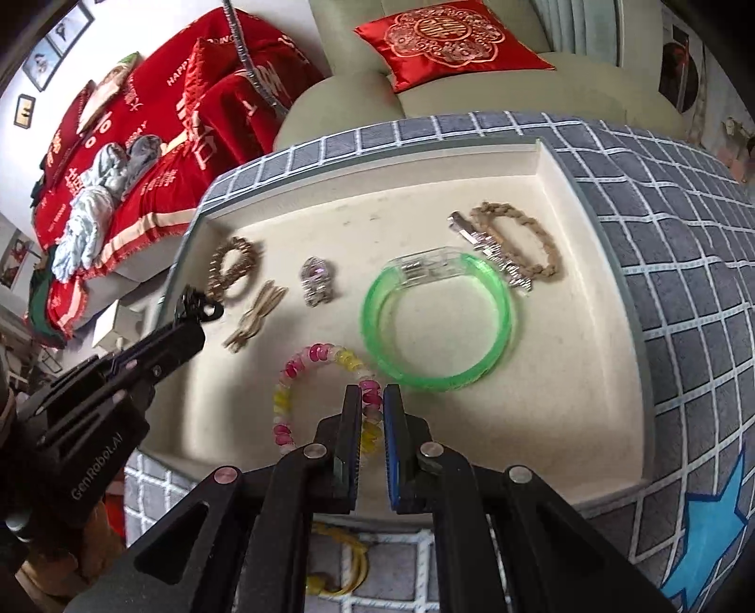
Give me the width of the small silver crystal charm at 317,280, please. Something like 2.1 centimetres.
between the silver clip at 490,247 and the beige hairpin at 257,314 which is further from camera The beige hairpin is the more distant one.
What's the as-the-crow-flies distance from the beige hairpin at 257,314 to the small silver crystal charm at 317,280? I get 5.0 centimetres.
